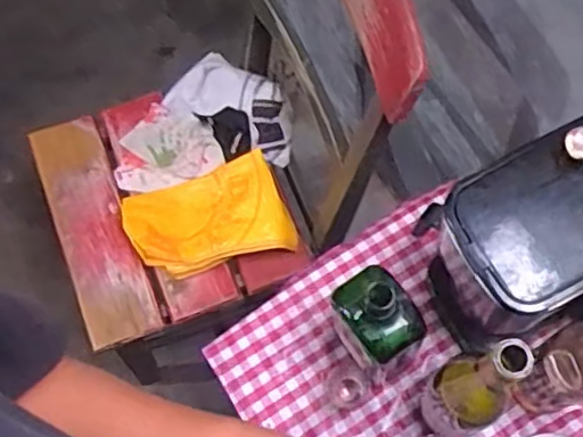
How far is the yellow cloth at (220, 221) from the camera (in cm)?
110.7
